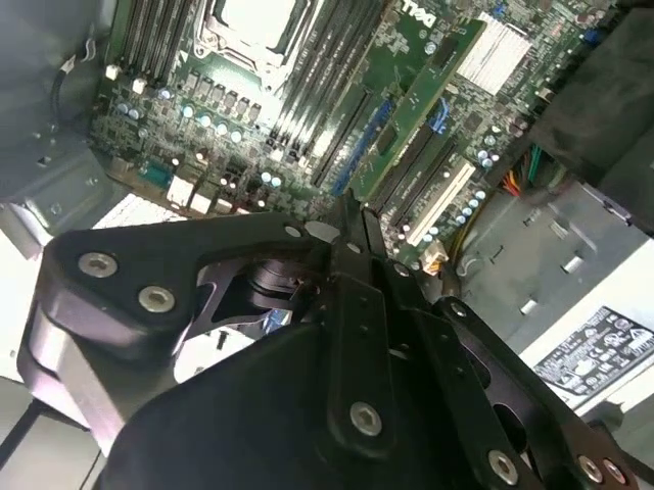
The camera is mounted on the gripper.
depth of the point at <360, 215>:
158 mm
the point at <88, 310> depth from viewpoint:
67 mm
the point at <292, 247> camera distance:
112 mm
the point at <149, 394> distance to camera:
68 mm
